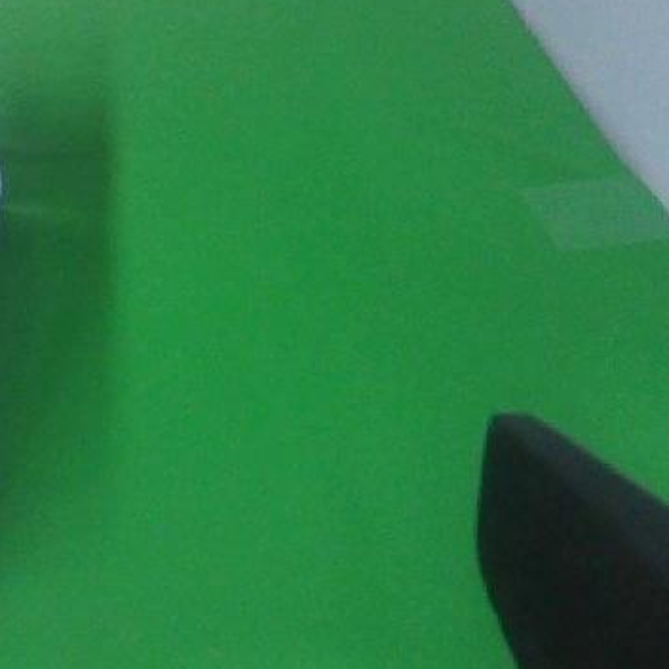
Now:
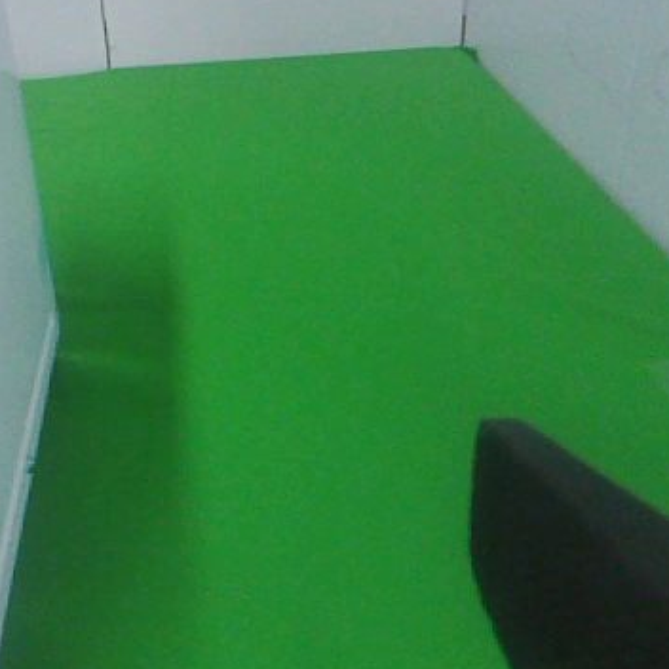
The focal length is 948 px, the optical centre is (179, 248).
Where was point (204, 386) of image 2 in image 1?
[134, 231]
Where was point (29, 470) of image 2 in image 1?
out of view
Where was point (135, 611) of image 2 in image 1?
[70, 432]
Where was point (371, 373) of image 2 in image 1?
[284, 214]
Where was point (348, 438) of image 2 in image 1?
[259, 275]
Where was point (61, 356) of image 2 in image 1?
[3, 208]
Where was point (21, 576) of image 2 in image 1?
out of view
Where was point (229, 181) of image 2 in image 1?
[166, 18]
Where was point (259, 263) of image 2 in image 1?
[190, 106]
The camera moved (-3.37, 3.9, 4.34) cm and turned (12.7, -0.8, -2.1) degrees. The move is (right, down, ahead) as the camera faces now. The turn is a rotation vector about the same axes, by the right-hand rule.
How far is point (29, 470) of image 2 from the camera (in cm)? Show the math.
Same point in image 1: out of view, so can't triangulate
Depth ~ 44.2 cm
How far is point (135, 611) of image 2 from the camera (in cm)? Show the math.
Same point in image 1: (70, 432)
Lens distortion: small
Without the rotation = (70, 432) rotated by (-12.7, 0.8, 2.1) degrees = (65, 659)
Parallax in x = 65 - 135 = -70 px
Pixels from centre = 65 - 179 = -114 px
Depth = (focal length * move right - pixels from centre * move ahead) / parallax = (948 * (-3.37) - (-114) * 4.34) / (-70) = (-3194.76 - (-494.76)) / (-70) = -2700 / (-70) = 38.6 cm
